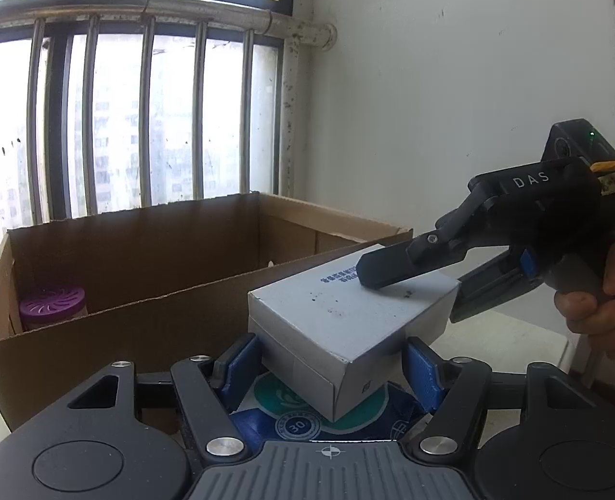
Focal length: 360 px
### Is it the spot at pixel (383,304) or the spot at pixel (560,103) that's farther from the camera?
the spot at pixel (560,103)

### please estimate depth for the spot at pixel (426,282)
0.163 m

### depth from camera for the spot at pixel (433,82)
0.607 m

### Out of the spot at pixel (596,302) and the spot at pixel (408,194), which one is the farther away?
the spot at pixel (408,194)

### What's the distance from my viewpoint to the spot at pixel (197,426)?
0.068 m

